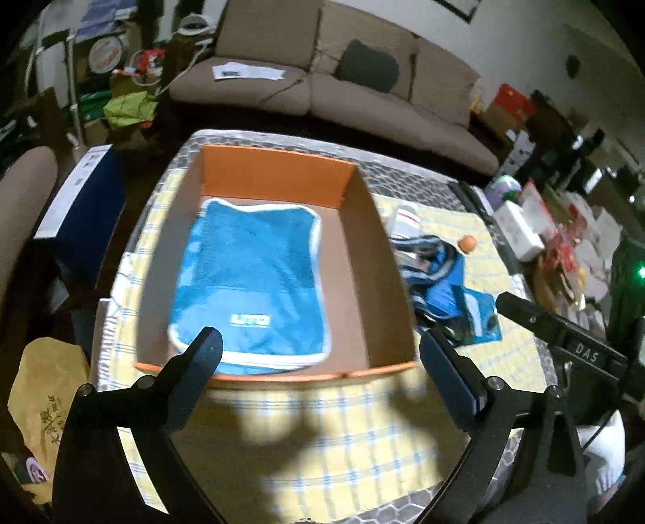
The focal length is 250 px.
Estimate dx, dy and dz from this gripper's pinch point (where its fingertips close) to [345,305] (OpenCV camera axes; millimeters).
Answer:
(33, 26, 190)

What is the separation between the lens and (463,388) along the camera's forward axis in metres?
0.066

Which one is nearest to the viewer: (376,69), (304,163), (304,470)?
(304,470)

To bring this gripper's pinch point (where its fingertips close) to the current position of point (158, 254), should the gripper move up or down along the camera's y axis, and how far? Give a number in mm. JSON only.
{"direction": "up", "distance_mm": 39}

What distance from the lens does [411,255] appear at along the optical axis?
0.359 meters

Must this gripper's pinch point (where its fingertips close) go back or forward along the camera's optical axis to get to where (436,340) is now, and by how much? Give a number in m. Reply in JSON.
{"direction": "back", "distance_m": 0.039}

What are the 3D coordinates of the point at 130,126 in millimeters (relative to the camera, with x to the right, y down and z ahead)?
(-931, -647, 812)

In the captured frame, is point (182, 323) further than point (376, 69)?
No

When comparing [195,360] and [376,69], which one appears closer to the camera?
[195,360]

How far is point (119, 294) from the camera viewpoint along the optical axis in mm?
233

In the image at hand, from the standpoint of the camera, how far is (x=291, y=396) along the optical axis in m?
0.237

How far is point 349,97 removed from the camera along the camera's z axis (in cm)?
93.7

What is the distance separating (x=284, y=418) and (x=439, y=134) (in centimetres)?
135.4

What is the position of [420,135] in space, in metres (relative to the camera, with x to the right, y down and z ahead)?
(0.489, -0.605, 1.033)

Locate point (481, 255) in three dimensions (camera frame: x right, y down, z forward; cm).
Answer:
(37.9, -0.8, 49.6)

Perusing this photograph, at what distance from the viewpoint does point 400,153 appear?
1103 millimetres

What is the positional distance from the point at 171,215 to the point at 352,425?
0.994 ft

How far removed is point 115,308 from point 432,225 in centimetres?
58.1

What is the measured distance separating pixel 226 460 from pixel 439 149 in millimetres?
1393

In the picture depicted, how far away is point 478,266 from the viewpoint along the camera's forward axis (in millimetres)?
469

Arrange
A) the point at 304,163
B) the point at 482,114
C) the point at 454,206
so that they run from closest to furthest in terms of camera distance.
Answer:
the point at 304,163 < the point at 454,206 < the point at 482,114

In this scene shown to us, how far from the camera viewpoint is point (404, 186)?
0.566 m

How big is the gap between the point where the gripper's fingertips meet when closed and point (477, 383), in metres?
0.086

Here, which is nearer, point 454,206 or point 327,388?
point 327,388

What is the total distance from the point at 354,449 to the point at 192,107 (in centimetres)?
116.6

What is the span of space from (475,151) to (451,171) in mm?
216

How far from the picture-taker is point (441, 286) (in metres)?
0.363
